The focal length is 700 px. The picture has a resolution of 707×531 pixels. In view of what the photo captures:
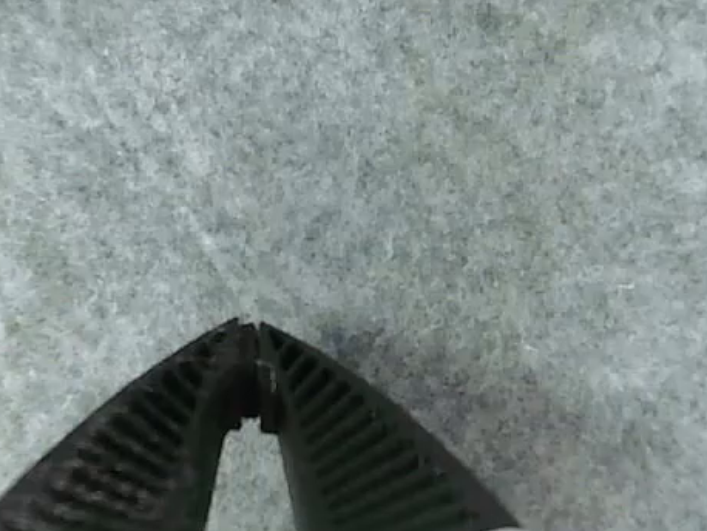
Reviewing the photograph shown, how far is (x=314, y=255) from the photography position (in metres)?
0.136

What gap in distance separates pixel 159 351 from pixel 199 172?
3.6 cm

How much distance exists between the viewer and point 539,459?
0.139 m

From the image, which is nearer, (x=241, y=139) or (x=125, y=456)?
(x=125, y=456)

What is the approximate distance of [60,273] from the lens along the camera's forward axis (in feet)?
0.437

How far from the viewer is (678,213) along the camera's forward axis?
140 mm

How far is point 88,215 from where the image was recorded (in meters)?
0.134

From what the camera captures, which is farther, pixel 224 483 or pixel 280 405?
pixel 224 483

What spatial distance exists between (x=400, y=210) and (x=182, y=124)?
0.151ft

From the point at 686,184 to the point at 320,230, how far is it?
7.1 cm

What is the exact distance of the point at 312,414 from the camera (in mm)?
104

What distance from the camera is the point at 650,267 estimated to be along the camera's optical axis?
0.140m

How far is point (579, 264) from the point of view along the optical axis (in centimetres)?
13.9

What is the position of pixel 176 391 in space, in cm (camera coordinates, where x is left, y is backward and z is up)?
(2.7, -10.6, -1.9)

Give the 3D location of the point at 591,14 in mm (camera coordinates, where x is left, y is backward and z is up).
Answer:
(-46, -140, 49)

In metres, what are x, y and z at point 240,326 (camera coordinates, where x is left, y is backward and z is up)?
(0.021, -0.129, -0.011)

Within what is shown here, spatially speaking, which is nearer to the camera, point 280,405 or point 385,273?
point 280,405

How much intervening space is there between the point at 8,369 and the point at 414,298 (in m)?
0.080

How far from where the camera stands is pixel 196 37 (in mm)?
135

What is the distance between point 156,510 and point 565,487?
87 millimetres
